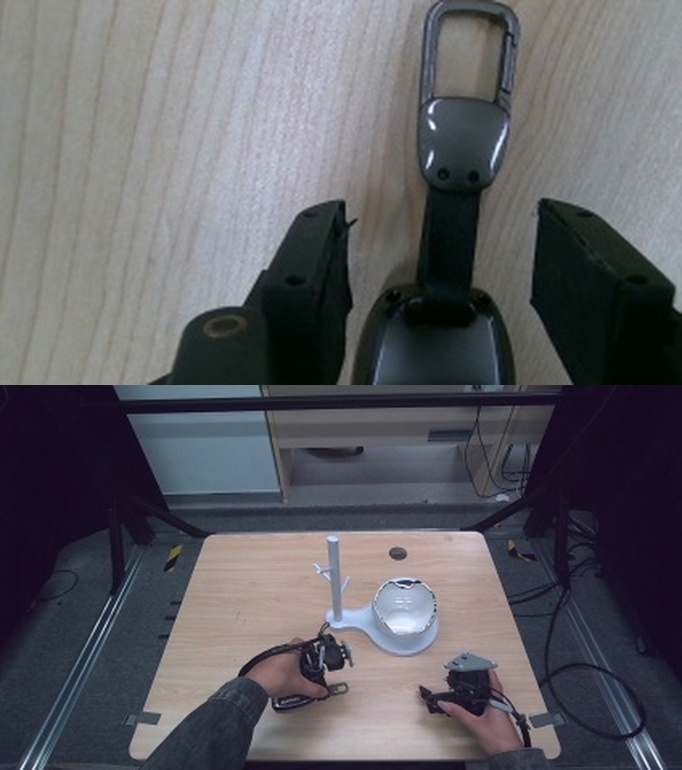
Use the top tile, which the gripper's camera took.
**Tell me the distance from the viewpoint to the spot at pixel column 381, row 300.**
The spot at pixel column 381, row 300 sits about 11.8 cm away.

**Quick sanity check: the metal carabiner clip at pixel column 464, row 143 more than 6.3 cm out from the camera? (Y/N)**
Y.

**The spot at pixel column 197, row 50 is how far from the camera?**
The spot at pixel column 197, row 50 sits about 12.2 cm away.

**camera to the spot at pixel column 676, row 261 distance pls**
Roughly 11.9 cm.

